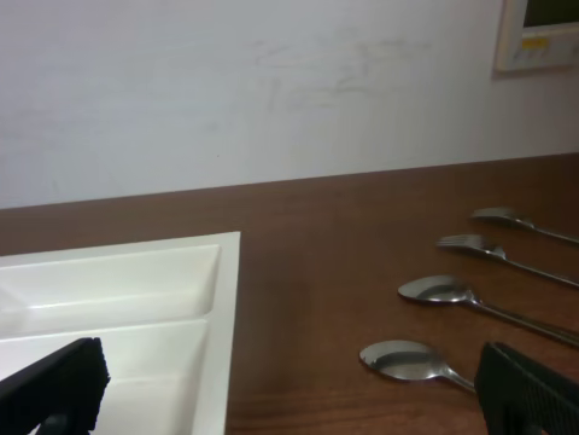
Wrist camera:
Need depth of the spot at (x=544, y=264) from the camera. Reply in plain English.
Its depth is about 39.9 centimeters.
camera to the spot at (x=151, y=399) distance pls
Reply in plain English.
Close to 30.1 centimeters.
Quick one: the spot at (x=57, y=196) or the spot at (x=191, y=40), which is farther out from the camera? Reply in plain English.
the spot at (x=57, y=196)
Could you estimate how far the spot at (x=293, y=279) is from the camera? Reply in plain English.
The spot at (x=293, y=279) sits about 41.0 centimeters away.
Estimate depth: the spot at (x=155, y=251). Reply in plain English.
Around 38.6 centimeters.
the depth at the spot at (x=58, y=289)? Reply in plain English.
Depth: 39.4 centimeters.
